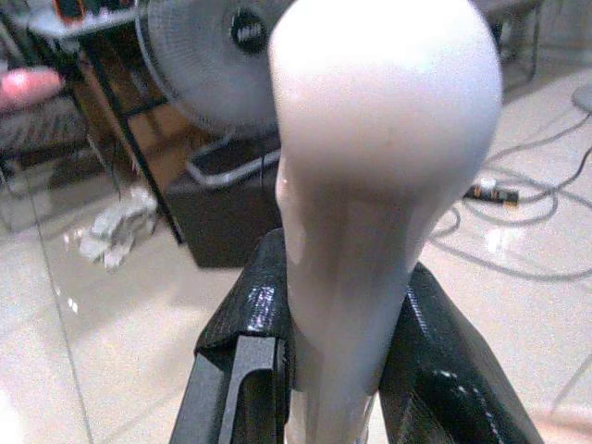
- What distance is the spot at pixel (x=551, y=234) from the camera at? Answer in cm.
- 99.8 cm
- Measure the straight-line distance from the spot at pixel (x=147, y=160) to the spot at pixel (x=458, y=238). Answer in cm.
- 92.6 cm
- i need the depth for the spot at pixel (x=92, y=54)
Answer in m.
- 0.880 m
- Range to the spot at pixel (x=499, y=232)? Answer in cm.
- 103.2 cm
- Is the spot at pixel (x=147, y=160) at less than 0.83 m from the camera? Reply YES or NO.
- NO
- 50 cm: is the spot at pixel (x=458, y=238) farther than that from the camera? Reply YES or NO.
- YES
